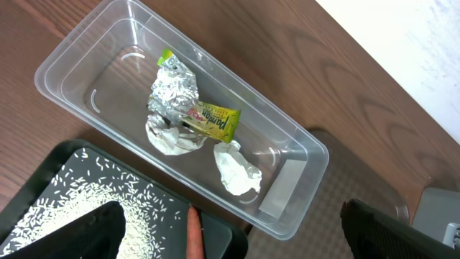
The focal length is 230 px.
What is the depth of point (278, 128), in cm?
32.9
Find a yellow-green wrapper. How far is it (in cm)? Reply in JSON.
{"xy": [211, 119], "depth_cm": 32.2}
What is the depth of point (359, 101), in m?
0.468
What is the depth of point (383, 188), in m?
0.464
